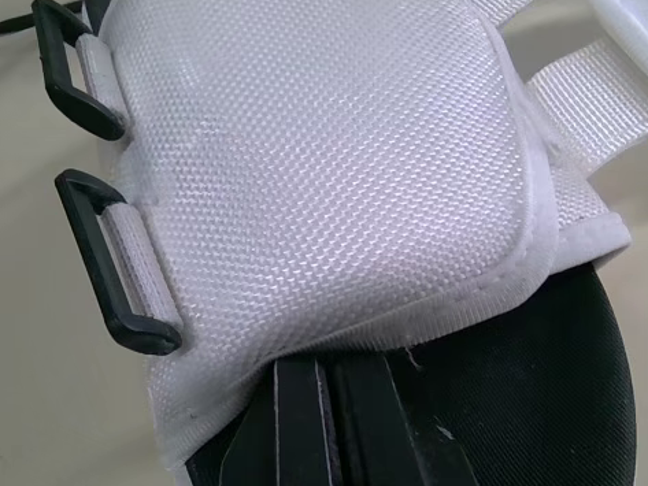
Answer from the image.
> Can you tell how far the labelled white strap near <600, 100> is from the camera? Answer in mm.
90 millimetres.
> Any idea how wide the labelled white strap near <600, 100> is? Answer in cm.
1.7 centimetres.
